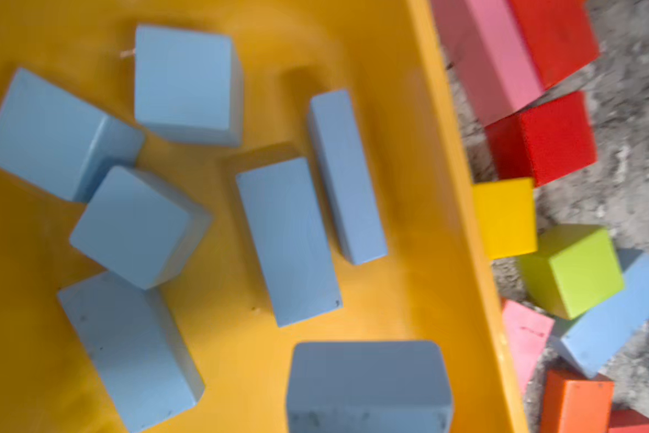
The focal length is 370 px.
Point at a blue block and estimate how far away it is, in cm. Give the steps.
Position in the image: (52, 141)
Edge pixels: (39, 187), (83, 101)
Apparent span = √((83 − 39)² + (187 − 101)²) = 97 px
Physical span ≈ 2.9 cm
Distance = focal length × physical span ÷ apparent span = 370 × 2.9 ÷ 97 = 11.1 cm
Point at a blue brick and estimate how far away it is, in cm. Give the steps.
Position in the image: (279, 200)
Edge pixels: (270, 165), (311, 317)
Apparent span = √((311 − 270)² + (317 − 165)²) = 157 px
Physical span ≈ 5.8 cm
Distance = focal length × physical span ÷ apparent span = 370 × 5.8 ÷ 157 = 13.7 cm
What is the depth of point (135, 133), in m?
0.136
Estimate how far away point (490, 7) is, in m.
0.138
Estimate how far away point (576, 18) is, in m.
0.143
